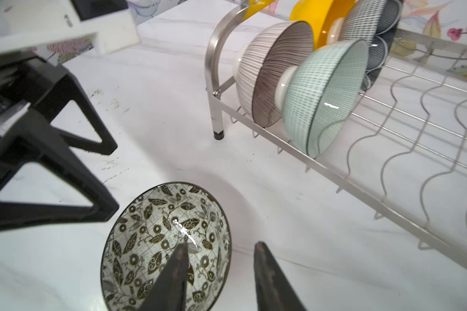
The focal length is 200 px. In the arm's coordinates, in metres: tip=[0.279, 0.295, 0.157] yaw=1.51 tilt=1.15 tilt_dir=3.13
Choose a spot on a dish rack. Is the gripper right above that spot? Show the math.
Dish rack: pixel (455, 202)
Spot straight below the gripper: (227, 279)
Error right in the image ≈ 0.258 m
Error up in the image ≈ 0.070 m
Image right, in the arm's axes = (cos(yaw), sin(yaw)) = (cos(1.51), sin(1.51)) = (0.061, 0.998)
Image up, in the arm's axes = (-sin(yaw), cos(yaw)) = (-0.998, 0.061)
Move = error right × image right + error up × image up = 0.258 × (0.061, 0.998) + 0.070 × (-0.998, 0.061) = (-0.054, 0.262) m
Target = tip + move = (0.279, 0.295) + (-0.054, 0.262) = (0.225, 0.557) m
Length of the move = √((-0.054)² + 0.262²) = 0.268 m
Lined up (within 0.02 m)? 0.268 ≥ 0.02, so no
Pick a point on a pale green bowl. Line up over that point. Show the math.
Pale green bowl: pixel (326, 81)
Spot straight below the gripper: (227, 279)
Error right in the image ≈ 0.087 m
Error up in the image ≈ 0.114 m
Image right, in the arm's axes = (cos(yaw), sin(yaw)) = (cos(1.51), sin(1.51)) = (0.061, 0.998)
Image up, in the arm's axes = (-sin(yaw), cos(yaw)) = (-0.998, 0.061)
Move = error right × image right + error up × image up = 0.087 × (0.061, 0.998) + 0.114 × (-0.998, 0.061) = (-0.108, 0.094) m
Target = tip + move = (0.279, 0.295) + (-0.108, 0.094) = (0.171, 0.389) m
Length of the move = √((-0.108)² + 0.094²) = 0.143 m
Lined up before the move (within 0.02 m)? 0.143 ≥ 0.02, so no
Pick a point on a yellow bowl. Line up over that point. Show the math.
Yellow bowl: pixel (326, 5)
Spot straight below the gripper: (227, 279)
Error right in the image ≈ 0.129 m
Error up in the image ≈ 0.240 m
Image right, in the arm's axes = (cos(yaw), sin(yaw)) = (cos(1.51), sin(1.51)) = (0.061, 0.998)
Image up, in the arm's axes = (-sin(yaw), cos(yaw)) = (-0.998, 0.061)
Move = error right × image right + error up × image up = 0.129 × (0.061, 0.998) + 0.240 × (-0.998, 0.061) = (-0.232, 0.143) m
Target = tip + move = (0.279, 0.295) + (-0.232, 0.143) = (0.047, 0.438) m
Length of the move = √((-0.232)² + 0.143²) = 0.273 m
Lined up before the move (within 0.02 m)? 0.273 ≥ 0.02, so no
